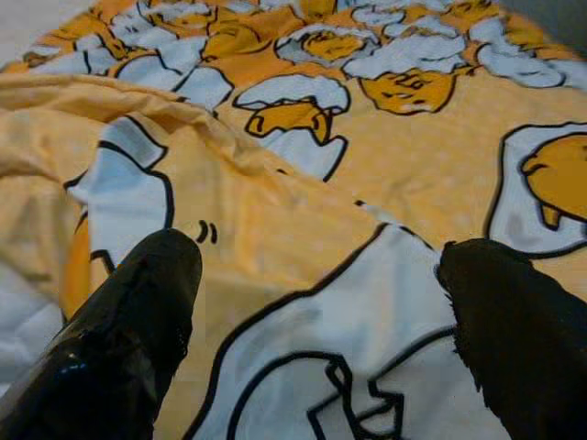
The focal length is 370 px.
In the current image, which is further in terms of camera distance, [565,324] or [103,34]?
[103,34]

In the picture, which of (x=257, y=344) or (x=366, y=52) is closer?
(x=257, y=344)

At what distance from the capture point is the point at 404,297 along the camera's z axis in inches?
10.04

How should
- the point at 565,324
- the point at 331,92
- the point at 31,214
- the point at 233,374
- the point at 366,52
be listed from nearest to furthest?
the point at 565,324 → the point at 233,374 → the point at 31,214 → the point at 331,92 → the point at 366,52

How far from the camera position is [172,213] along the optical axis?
0.274m

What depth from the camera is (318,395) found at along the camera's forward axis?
0.795 ft

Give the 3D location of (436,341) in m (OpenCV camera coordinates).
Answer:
(0.095, 0.081, 0.245)

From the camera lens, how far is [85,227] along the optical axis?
26.9 centimetres

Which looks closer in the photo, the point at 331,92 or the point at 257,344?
the point at 257,344

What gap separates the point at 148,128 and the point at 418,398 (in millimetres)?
308

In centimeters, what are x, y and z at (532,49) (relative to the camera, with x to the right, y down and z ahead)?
(37.9, -26.4, 58.4)

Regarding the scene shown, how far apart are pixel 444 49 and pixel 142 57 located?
459 mm

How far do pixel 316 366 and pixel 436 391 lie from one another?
80mm

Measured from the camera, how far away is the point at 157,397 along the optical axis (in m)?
0.070

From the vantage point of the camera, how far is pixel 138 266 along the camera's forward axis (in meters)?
0.077

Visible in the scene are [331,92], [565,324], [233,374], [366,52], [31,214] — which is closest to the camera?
[565,324]

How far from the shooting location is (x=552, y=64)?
53.5 cm

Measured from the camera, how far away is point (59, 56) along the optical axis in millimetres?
594

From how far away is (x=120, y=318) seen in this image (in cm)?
6.3

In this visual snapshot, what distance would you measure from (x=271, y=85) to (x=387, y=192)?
0.818ft

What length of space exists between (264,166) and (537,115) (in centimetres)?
32.0

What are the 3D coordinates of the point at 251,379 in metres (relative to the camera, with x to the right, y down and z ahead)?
(-0.025, 0.103, 0.238)

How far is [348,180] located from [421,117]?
14.4 cm
